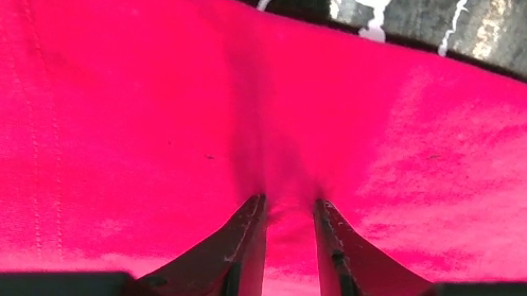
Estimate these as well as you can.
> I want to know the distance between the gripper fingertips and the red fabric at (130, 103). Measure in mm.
roughly 64 mm
